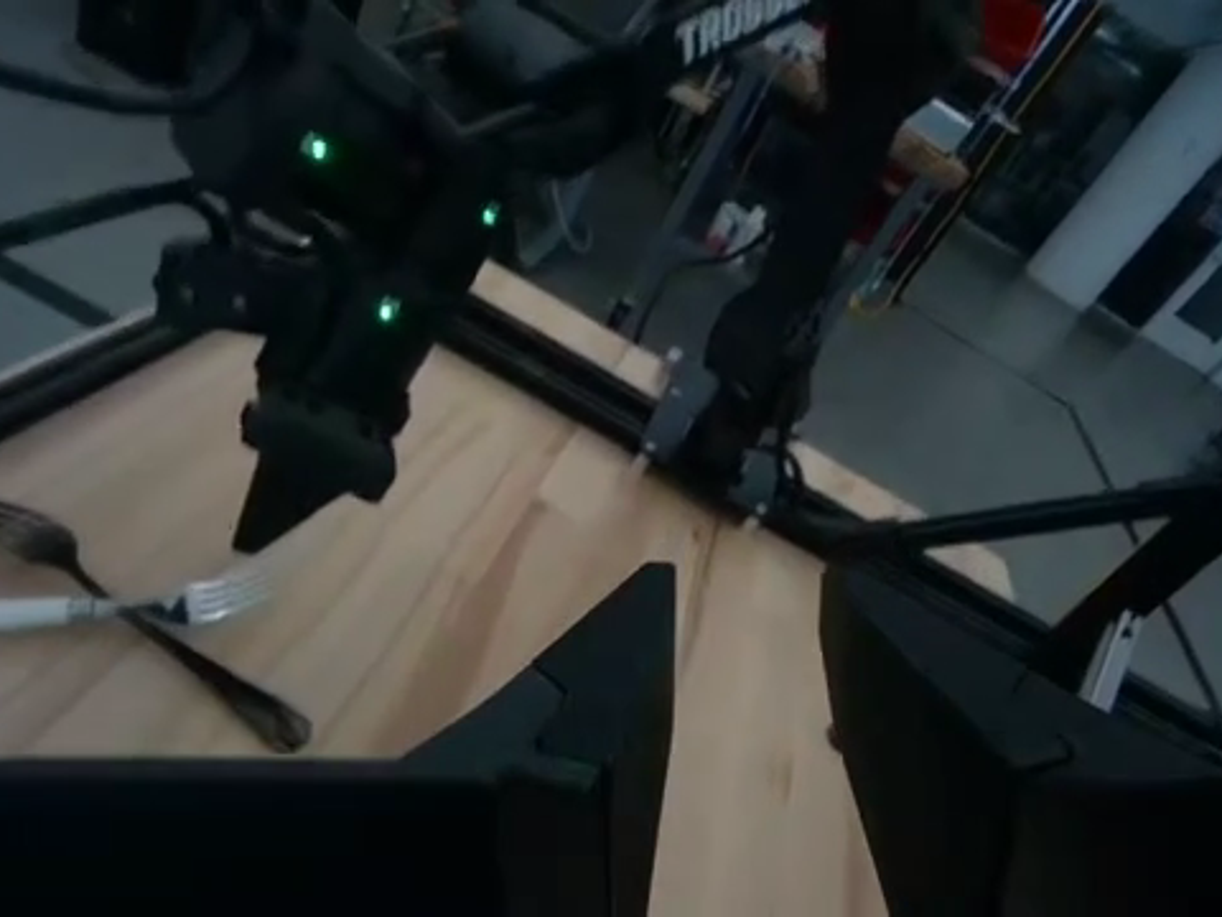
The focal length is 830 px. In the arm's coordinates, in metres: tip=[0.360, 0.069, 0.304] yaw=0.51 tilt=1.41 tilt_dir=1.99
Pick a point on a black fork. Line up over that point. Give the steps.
Black fork: at (26, 533)
Where the gripper would land: below the image
Gap right in the image ≈ -0.216 m
Gap up in the image ≈ 0.230 m
Image right, in the arm's axes = (cos(yaw), sin(yaw)) = (cos(0.51), sin(0.51)) = (0.873, 0.488)
Image up, in the arm's axes = (-sin(yaw), cos(yaw)) = (-0.488, 0.873)
Move = gap right × image right + gap up × image up = -0.216 × (0.873, 0.488) + 0.230 × (-0.488, 0.873) = (-0.301, 0.095) m
New position = tip + move = (0.360, 0.069) + (-0.301, 0.095) = (0.059, 0.164) m
Length of the move = √((-0.301)² + 0.095²) = 0.316 m
Lined up to begin with (within 0.02 m)? 0.316 ≥ 0.02, so no
